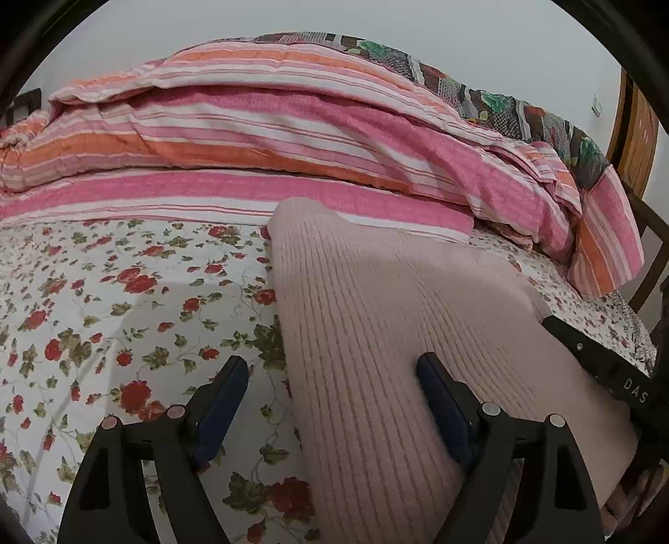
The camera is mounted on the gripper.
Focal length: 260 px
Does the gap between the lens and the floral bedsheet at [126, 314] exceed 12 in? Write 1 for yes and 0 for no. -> 0
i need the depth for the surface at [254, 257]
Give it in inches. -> 8.1 in from the camera.
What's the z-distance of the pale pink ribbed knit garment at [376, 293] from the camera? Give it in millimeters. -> I'd estimate 144 mm.
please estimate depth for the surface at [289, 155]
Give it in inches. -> Maybe 11.0 in.
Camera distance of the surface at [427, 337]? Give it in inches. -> Roughly 4.8 in.
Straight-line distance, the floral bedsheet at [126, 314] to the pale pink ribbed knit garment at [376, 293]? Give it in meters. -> It's about 0.162 m.
